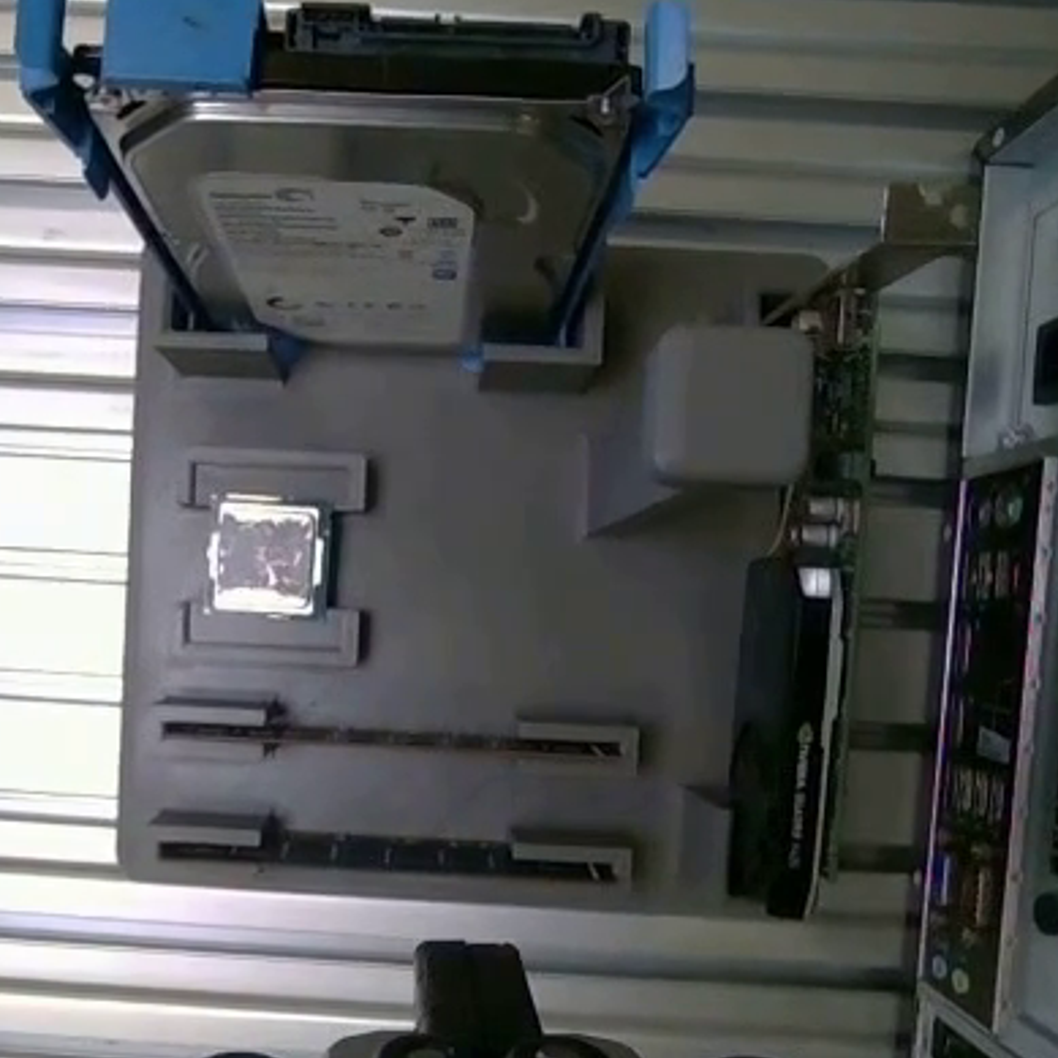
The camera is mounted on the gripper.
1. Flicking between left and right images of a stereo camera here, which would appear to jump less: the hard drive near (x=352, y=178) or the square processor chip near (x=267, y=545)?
The square processor chip
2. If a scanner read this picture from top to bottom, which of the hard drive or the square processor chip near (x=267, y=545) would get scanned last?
The square processor chip
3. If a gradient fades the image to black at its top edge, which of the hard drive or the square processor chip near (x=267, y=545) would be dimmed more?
The hard drive
